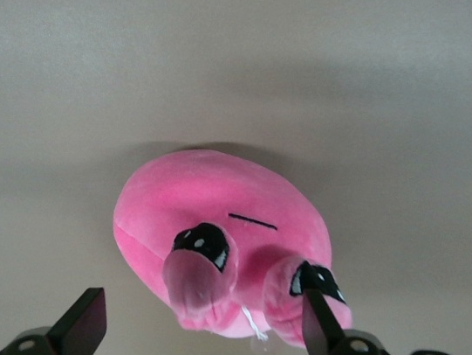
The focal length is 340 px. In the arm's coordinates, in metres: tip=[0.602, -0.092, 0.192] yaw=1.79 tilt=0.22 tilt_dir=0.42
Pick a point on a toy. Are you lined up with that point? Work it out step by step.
Toy: at (219, 234)
Where the gripper would land: (204, 302)
Error right in the picture ≈ 0.010 m
Error up in the picture ≈ 0.021 m
Picture right, in the arm's axes = (cos(yaw), sin(yaw)) = (cos(1.79), sin(1.79)) = (-0.217, 0.976)
Picture up, in the arm's axes = (-sin(yaw), cos(yaw)) = (-0.976, -0.217)
Move = error right × picture right + error up × picture up = 0.010 × (-0.217, 0.976) + 0.021 × (-0.976, -0.217) = (-0.023, 0.005) m
Goal = tip + move = (0.602, -0.092) + (-0.023, 0.005) = (0.579, -0.087) m
Length of the move = √((-0.023)² + 0.005²) = 0.024 m
Lined up (within 0.02 m)? 0.024 ≥ 0.02, so no
